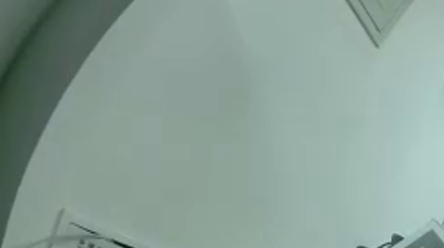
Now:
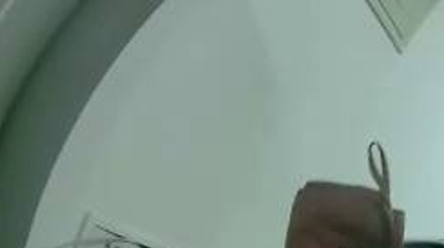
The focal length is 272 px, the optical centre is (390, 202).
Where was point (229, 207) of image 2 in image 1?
[203, 202]
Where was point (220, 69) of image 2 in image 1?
[193, 64]
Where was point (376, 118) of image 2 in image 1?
[352, 116]
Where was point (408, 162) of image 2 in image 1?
[386, 159]
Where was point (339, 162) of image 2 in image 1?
[316, 157]
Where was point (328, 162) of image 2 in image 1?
[304, 157]
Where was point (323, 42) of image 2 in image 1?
[298, 36]
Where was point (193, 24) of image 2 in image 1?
[166, 19]
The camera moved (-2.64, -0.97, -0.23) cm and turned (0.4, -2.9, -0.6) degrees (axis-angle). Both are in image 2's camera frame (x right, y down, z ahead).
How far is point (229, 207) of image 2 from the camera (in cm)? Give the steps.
Same point in image 1: (203, 202)
Lens distortion: too large to triangulate
Depth: about 54.9 cm
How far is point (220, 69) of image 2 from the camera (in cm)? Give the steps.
Same point in image 1: (193, 64)
Lens distortion: too large to triangulate
Depth: about 45.2 cm
